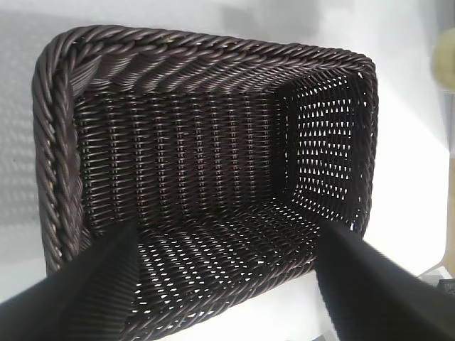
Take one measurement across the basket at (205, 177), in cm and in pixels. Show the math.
Actual size ≈ 18.2 cm
Opposite edges: (197, 323), (207, 34)
Apparent size = sqrt((207 - 197)^2 + (323 - 34)^2) = 289 px
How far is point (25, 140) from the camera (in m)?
0.264
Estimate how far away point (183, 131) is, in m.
0.324
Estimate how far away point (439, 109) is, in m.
0.609
